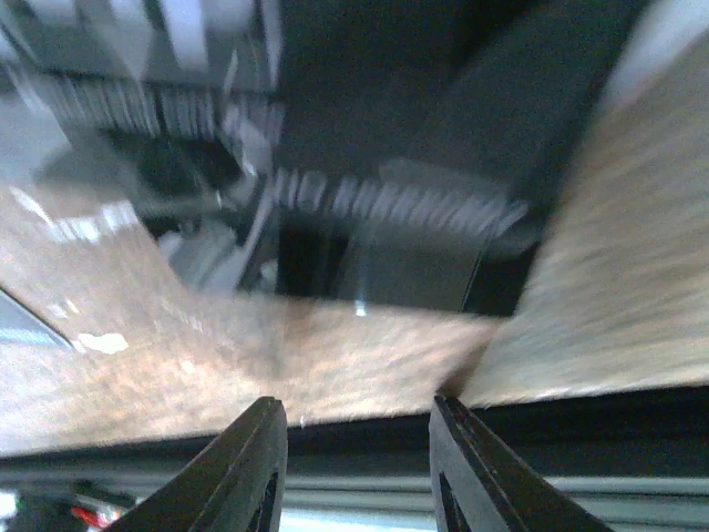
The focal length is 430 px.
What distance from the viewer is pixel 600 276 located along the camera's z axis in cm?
5.1

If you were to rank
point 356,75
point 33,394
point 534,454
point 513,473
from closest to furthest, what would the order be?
point 356,75 < point 513,473 < point 534,454 < point 33,394

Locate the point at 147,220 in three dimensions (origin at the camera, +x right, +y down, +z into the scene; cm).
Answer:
(-2.9, -0.7, 6.2)

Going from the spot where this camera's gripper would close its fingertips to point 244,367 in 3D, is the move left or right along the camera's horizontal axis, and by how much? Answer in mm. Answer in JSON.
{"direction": "left", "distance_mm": 26}

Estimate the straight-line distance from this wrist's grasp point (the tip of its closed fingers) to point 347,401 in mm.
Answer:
6

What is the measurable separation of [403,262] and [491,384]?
0.036m

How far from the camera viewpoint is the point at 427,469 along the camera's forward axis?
96 millimetres

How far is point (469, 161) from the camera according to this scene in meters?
0.044

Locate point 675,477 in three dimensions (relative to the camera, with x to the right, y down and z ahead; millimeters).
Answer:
(55, 36, 74)

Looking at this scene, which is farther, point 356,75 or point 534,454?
point 534,454

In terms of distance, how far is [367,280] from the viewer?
0.205ft

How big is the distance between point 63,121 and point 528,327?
6.6 cm

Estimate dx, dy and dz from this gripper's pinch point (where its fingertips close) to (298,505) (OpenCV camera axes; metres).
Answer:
(-0.019, 0.043, 0.043)

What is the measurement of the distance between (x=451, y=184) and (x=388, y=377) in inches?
1.94

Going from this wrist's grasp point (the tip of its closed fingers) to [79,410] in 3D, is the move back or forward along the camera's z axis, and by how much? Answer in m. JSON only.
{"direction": "forward", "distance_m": 0.064}

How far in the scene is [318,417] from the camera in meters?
0.112

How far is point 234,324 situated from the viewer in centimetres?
8.1

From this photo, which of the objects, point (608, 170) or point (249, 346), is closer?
point (608, 170)

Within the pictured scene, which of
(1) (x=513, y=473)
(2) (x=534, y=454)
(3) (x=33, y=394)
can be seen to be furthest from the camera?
(3) (x=33, y=394)

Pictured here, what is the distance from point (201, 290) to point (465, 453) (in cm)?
5.2

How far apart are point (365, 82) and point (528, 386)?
0.201 feet

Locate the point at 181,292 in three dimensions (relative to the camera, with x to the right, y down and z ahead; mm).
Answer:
(-30, 5, 76)

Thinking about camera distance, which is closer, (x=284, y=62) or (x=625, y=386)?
(x=284, y=62)

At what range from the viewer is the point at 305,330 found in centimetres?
7.7

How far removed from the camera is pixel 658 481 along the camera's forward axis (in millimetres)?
75

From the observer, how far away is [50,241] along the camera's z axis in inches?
2.79

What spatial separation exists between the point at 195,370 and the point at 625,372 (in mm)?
90
